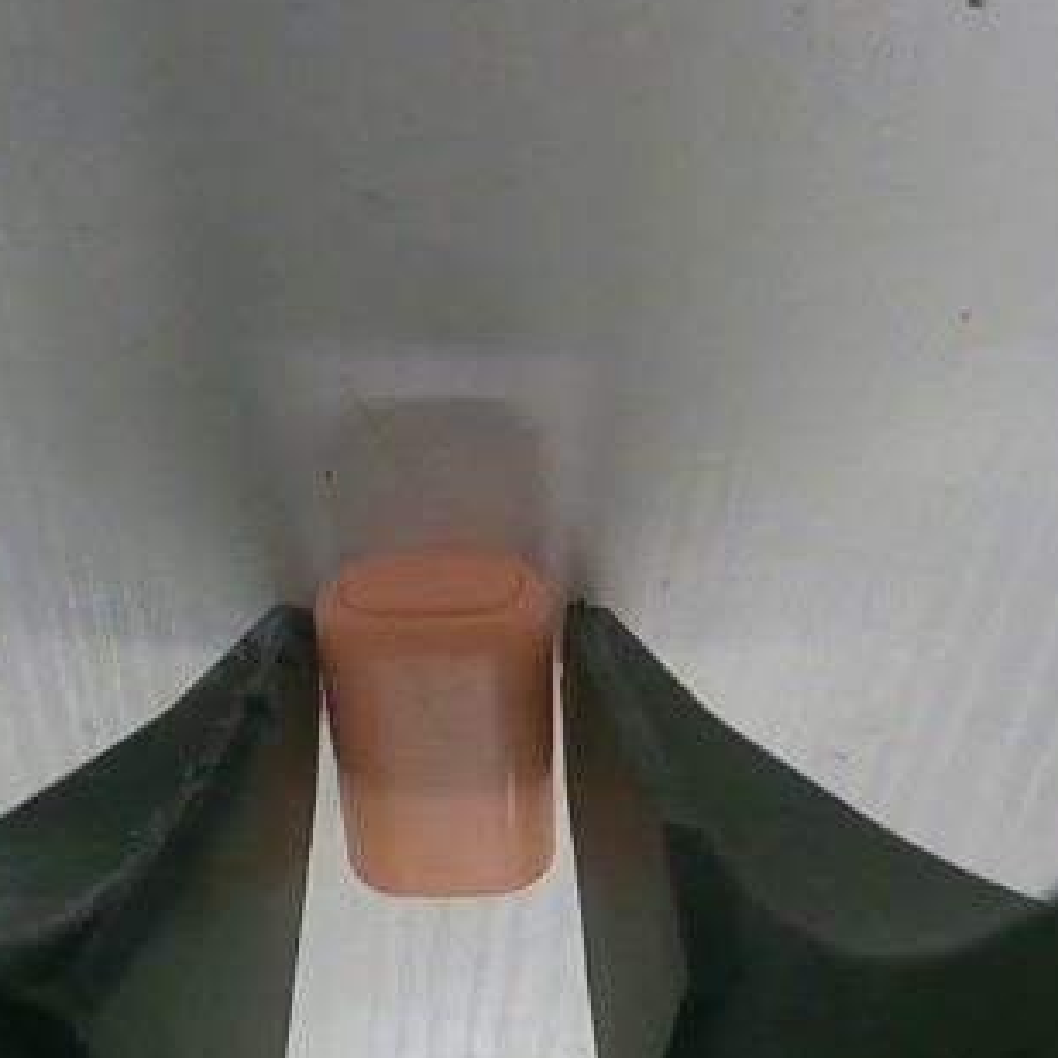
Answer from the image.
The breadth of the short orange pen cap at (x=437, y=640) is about 2.3 centimeters.
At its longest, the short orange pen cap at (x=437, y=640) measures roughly 3.9 centimeters.
